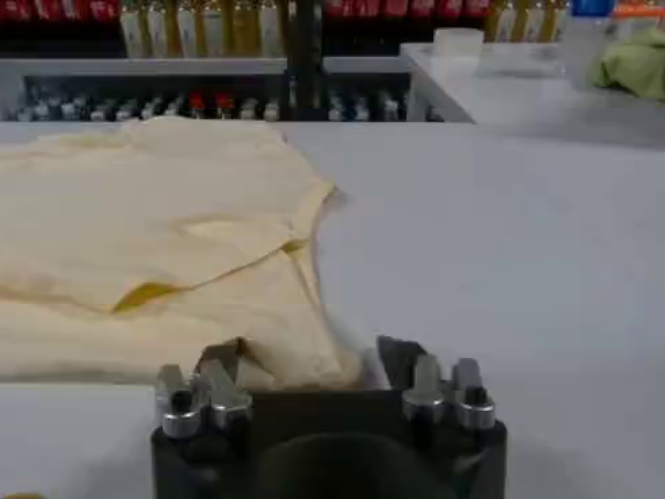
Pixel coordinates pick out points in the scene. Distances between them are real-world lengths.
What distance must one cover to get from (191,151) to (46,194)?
0.144 meters

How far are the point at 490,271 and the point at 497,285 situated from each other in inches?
0.59

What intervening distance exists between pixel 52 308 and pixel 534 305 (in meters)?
0.287

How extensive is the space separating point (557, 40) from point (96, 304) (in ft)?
4.478

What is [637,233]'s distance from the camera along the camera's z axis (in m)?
0.355

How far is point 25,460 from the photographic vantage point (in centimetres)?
17.6

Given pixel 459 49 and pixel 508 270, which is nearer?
pixel 508 270

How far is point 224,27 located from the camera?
3.812ft

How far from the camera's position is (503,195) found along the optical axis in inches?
15.76

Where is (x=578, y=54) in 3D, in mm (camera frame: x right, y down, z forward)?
(404, -319, 766)

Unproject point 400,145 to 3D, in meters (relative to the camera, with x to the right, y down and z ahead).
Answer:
(0.072, -0.111, 0.490)

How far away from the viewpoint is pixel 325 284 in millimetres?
284

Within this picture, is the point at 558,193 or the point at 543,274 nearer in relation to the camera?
the point at 543,274

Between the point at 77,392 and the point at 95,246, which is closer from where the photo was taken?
the point at 77,392

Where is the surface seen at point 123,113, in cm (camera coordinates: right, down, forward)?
(-60.6, -39.5, 126.7)

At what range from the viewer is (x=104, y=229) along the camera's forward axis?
32.4 centimetres

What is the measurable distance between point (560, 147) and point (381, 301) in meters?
0.352

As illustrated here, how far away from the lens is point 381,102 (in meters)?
1.337

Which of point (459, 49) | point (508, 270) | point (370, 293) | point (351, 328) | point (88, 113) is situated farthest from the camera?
point (88, 113)

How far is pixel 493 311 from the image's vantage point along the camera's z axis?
0.271 m

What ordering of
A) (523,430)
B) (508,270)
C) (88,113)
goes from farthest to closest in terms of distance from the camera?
(88,113), (508,270), (523,430)

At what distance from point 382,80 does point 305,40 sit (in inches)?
15.27

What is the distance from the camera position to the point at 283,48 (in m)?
1.191
